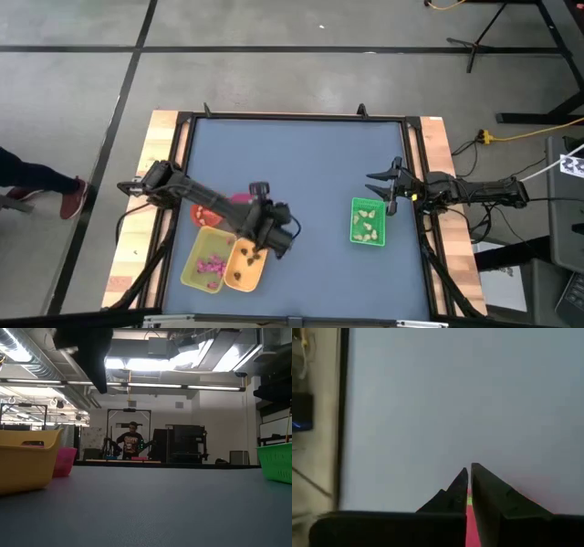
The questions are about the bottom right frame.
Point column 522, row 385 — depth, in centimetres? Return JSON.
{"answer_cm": 22}
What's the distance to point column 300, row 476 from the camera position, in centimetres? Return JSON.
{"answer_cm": 263}
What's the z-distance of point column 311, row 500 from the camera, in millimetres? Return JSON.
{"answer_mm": 2621}
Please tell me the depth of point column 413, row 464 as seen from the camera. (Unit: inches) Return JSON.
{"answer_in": 13}
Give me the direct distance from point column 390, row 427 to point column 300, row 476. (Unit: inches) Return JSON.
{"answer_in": 114}
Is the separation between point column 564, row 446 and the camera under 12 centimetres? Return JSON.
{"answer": false}
